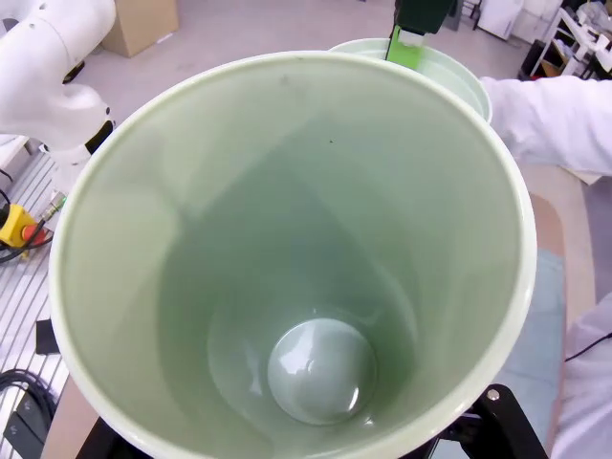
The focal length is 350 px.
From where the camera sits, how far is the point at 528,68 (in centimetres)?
219.9

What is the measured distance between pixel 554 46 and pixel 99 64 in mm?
3500

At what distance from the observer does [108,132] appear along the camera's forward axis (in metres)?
0.440

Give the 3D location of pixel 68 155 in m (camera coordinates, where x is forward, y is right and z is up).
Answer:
(0.404, -0.349, 0.118)

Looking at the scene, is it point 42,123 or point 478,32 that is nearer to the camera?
point 42,123

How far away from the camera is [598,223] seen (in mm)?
1622

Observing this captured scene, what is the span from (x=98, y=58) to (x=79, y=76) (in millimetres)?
216

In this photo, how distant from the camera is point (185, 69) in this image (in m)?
1.949

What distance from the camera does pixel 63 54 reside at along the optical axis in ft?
0.967

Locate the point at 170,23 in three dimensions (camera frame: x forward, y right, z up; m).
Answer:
(2.109, -1.051, 1.609)

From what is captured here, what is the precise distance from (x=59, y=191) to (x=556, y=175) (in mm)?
2350

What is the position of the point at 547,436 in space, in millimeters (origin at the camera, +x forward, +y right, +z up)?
(314, 301, -253)

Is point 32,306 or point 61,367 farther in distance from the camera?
point 32,306

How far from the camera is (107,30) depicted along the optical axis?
14.16 inches

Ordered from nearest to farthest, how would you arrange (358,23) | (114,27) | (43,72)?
(43,72), (114,27), (358,23)

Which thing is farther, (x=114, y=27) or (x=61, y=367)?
(x=114, y=27)

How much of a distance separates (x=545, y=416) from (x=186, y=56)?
8.200 feet

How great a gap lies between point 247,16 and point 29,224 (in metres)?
2.521

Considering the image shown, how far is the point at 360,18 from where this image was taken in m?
2.433

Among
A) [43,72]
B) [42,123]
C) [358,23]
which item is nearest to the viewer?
[43,72]

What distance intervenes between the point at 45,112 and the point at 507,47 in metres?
3.488

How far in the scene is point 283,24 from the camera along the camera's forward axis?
229.0cm

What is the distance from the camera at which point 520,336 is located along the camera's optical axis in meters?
0.381
